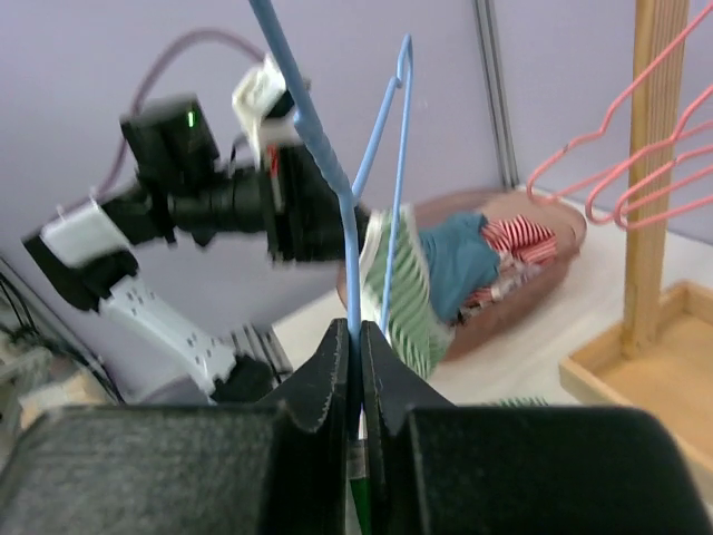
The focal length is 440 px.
distance from camera to the point at 382,349? In inches, please. Just the number. 4.4
Can you tell me whether the point at 500,188 or the point at 208,65 is closer to the camera? point at 208,65
Report the depth value at the point at 195,455. In inches, please. Just the number. 1.2
For the log: distance between the point at 500,188 and the point at 326,105? In inches, please. Just the number. 20.8
what's the real distance the point at 294,148 to the point at 109,339
In inches, please. Just the number. 28.2
How far is the point at 195,455 from the point at 208,65? In inches, please. Just the number. 32.6
